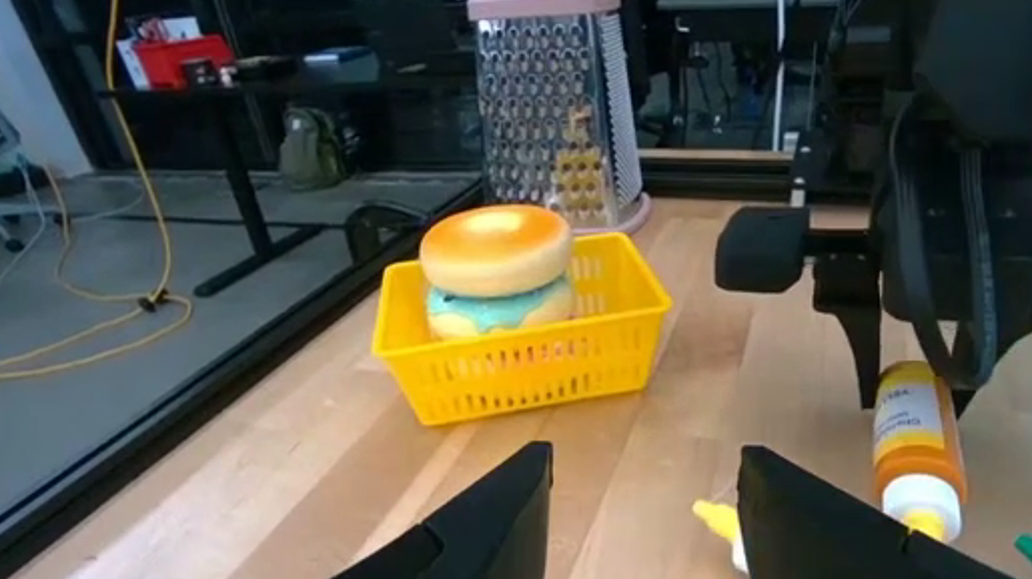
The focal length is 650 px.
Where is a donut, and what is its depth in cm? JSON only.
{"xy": [497, 249], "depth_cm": 32.9}
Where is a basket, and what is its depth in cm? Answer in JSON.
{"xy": [578, 359], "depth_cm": 33.9}
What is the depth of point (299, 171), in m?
3.510
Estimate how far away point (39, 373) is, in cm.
207.1
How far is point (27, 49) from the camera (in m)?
3.487
